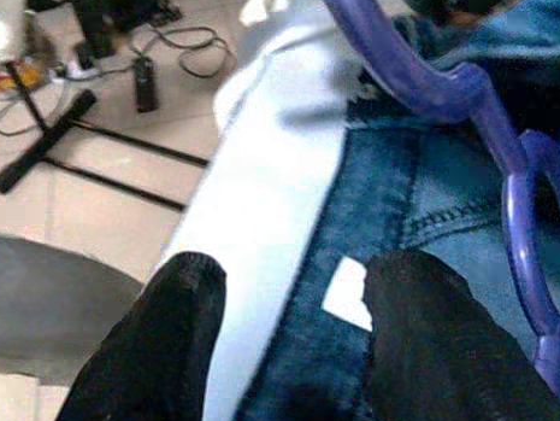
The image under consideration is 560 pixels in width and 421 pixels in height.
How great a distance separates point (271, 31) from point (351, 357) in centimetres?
18.1

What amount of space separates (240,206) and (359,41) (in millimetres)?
123

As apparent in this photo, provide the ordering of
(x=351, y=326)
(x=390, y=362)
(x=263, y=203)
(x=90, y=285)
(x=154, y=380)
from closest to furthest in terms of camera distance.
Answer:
1. (x=154, y=380)
2. (x=390, y=362)
3. (x=351, y=326)
4. (x=263, y=203)
5. (x=90, y=285)

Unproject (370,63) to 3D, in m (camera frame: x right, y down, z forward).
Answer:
(0.014, -0.023, 0.078)

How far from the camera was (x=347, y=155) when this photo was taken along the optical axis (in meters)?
0.19

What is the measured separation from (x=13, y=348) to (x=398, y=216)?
28.0cm

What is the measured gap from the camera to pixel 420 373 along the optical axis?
0.07 m

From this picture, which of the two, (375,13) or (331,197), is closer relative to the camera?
(375,13)

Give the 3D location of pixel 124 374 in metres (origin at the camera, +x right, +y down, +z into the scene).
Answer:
(-0.021, 0.022, 0.064)

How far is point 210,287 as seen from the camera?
0.09 metres

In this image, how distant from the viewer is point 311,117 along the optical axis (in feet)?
0.73

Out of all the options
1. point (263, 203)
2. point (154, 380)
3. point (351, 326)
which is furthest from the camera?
point (263, 203)

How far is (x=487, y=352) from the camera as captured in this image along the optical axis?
0.217ft

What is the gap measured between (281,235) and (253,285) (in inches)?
0.91

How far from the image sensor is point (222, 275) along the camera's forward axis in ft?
0.33

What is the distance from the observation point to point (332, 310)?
0.15 metres

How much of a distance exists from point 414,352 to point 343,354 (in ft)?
0.23

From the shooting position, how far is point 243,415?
0.14m

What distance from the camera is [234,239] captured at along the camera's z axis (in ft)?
0.60

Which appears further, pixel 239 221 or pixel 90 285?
pixel 90 285

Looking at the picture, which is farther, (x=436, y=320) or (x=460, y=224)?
(x=460, y=224)

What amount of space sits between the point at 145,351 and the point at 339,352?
85 millimetres

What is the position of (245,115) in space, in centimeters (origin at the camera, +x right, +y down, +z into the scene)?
(-1.7, -4.5, 22.9)
